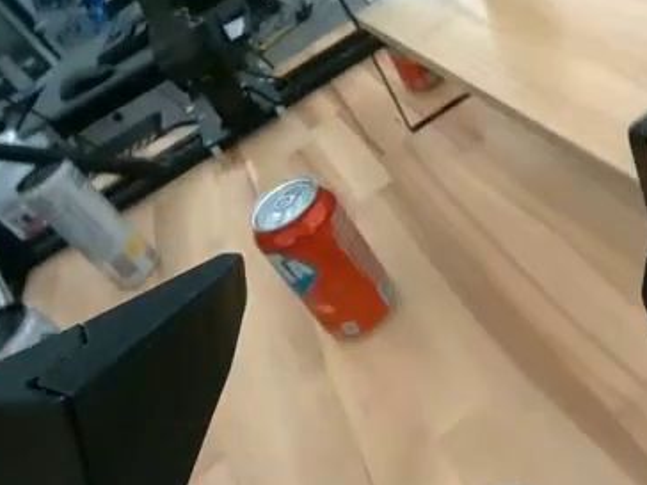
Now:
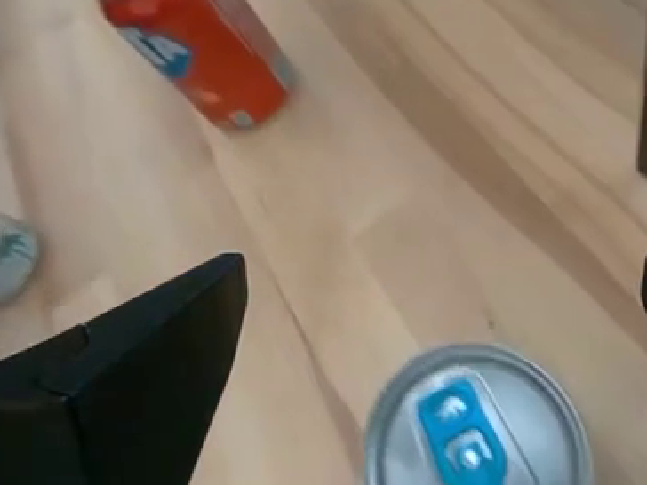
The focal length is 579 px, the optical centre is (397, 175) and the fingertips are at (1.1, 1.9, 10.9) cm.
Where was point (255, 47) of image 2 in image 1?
[365, 269]
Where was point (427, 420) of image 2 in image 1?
out of view
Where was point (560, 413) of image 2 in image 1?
out of view
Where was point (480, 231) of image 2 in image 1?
[552, 437]
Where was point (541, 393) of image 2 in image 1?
out of view
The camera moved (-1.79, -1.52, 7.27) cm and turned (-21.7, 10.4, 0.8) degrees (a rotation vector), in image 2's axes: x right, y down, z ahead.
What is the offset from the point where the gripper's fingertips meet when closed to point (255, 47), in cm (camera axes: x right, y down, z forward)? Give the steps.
Same point in image 1: (365, 269)
Lens distortion: small
With the camera's turn undone = (365, 269) rotated by (21.7, -10.4, -0.8) degrees = (255, 47)
Parallax in x = 255 - 255 = 0 px, too small to triangulate
Depth by eye ~ 33.4 cm
Right of the camera ~ -8.3 cm
Down from the camera ~ -7.5 cm
Offset = (right, down, depth) - fingertips = (-8.3, -7.5, 33.4) - (1.1, 1.9, 10.9) = (-9.4, -9.4, 22.5) cm
Would the fingertips close on that exact spot? no
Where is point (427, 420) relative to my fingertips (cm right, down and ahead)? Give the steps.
Same point in image 1: out of view, so can't triangulate
Depth by eye ~ 13.2 cm
Right of the camera = (x - centre x) * depth / focal length = (427 - 397) * 13.2 / 579 = 0.7 cm
Down from the camera = (y - centre y) * depth / focal length = (420 - 175) * 13.2 / 579 = 5.6 cm
Offset = (right, down, depth) - fingertips = (0.7, 5.6, 13.2) - (1.1, 1.9, 10.9) = (-0.4, 3.7, 2.3) cm
Would the fingertips close on that exact spot? no
